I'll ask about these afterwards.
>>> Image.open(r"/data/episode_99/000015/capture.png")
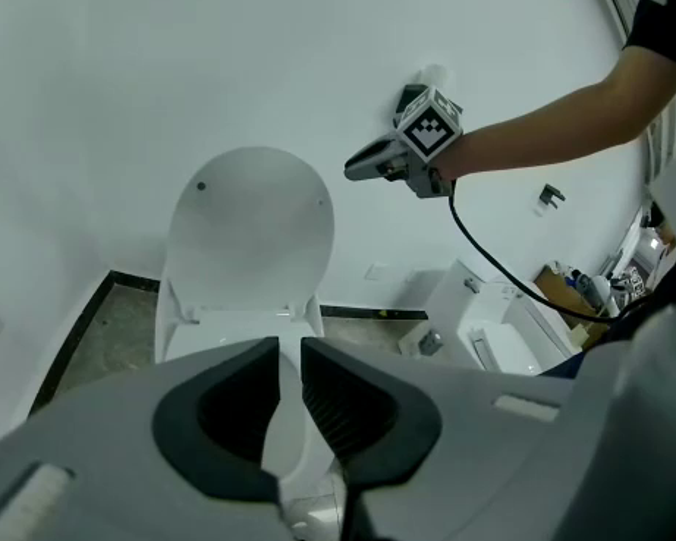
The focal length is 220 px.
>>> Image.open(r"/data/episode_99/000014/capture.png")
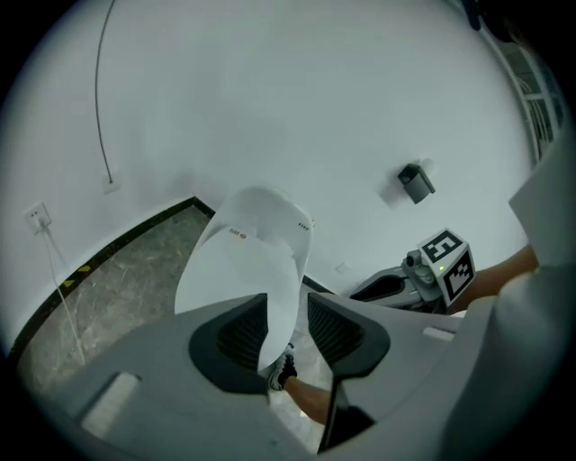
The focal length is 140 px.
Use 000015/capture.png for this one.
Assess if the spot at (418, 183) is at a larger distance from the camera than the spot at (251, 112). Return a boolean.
False
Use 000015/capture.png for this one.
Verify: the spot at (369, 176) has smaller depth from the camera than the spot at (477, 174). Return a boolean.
True
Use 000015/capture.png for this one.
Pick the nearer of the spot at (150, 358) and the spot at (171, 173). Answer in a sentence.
The spot at (171, 173) is closer to the camera.
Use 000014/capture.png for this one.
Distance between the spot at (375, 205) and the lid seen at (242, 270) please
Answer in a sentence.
That's roughly 77.2 cm.
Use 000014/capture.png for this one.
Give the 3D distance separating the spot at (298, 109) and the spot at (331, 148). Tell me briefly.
Straight line: 26.7 cm.
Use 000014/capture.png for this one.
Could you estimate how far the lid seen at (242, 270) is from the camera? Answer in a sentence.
The lid seen at (242, 270) sits about 42.0 cm away.
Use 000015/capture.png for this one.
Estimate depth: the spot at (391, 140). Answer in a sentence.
It's about 33.8 cm away.
